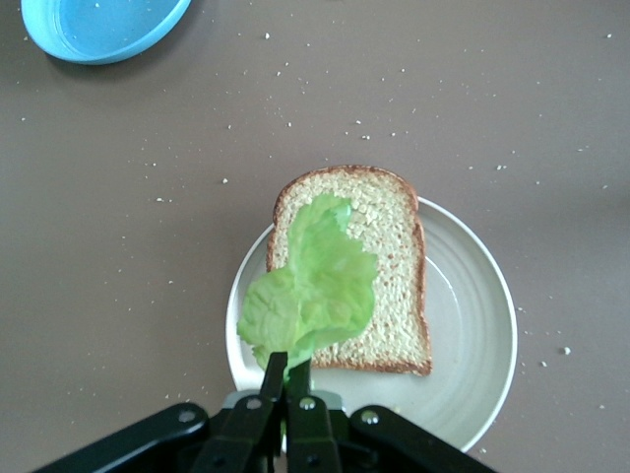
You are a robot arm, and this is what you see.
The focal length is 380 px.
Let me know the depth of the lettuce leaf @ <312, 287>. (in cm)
Depth: 16.1 centimeters.
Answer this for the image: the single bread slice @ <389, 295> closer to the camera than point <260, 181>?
yes
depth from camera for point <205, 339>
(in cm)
The depth is 30.6 centimeters.
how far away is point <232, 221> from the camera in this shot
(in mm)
It's about 324 millimeters away.
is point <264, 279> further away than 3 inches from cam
yes
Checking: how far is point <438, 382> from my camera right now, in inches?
Point <438, 382> sits about 10.4 inches away.
